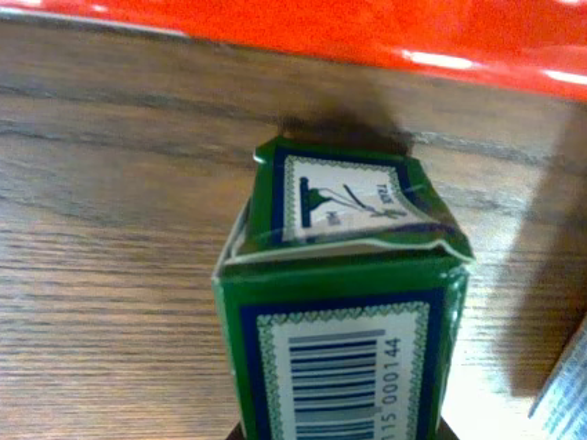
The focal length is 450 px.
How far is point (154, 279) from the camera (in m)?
0.076
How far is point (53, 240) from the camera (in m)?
0.070
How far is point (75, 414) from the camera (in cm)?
8.9
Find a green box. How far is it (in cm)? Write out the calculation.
Location: (339, 280)
Edges: (218, 303), (452, 348)
Apparent size = √((452 - 218)² + (348 - 303)²) = 238 px
Real size ≈ 2.7 cm
Distance = focal length × real size / apparent size = 450 × 2.7 / 238 = 5.1 cm
